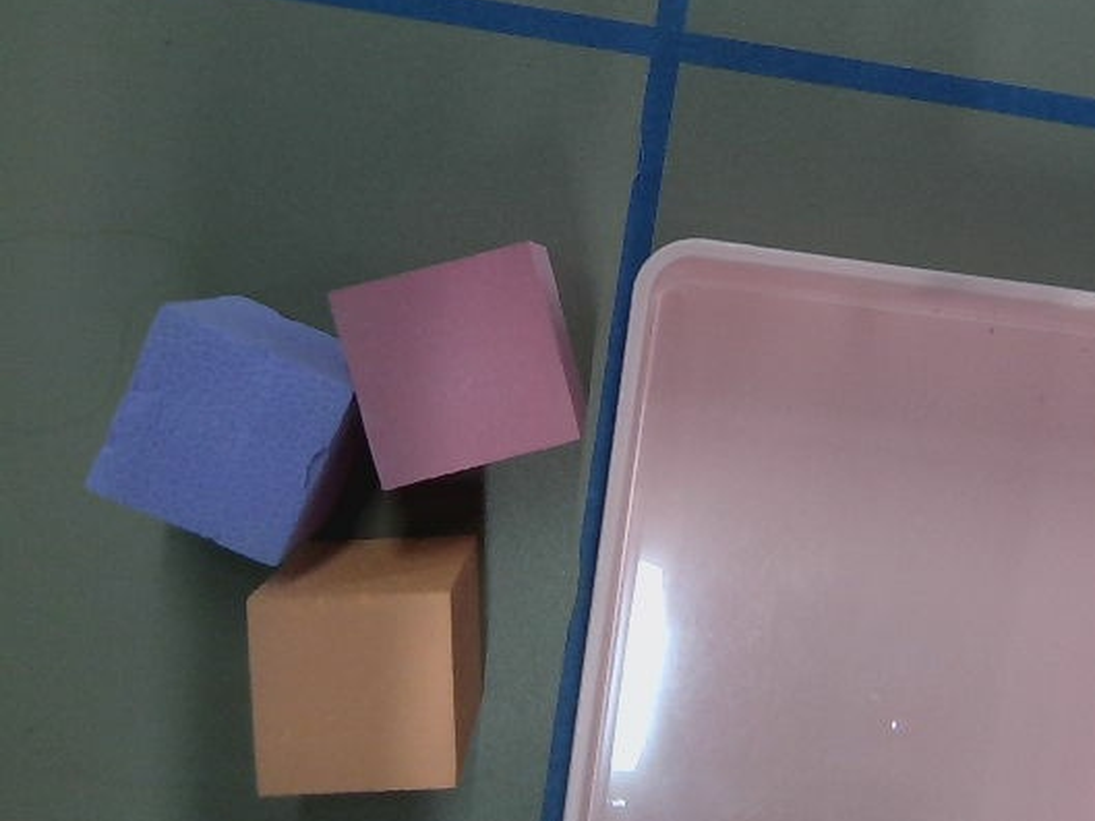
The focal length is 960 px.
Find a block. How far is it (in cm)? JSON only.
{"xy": [458, 346], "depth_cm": 27.7}
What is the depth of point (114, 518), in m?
0.336
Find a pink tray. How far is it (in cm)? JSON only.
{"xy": [959, 590], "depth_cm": 35.3}
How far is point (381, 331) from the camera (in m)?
0.276
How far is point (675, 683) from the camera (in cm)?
35.2
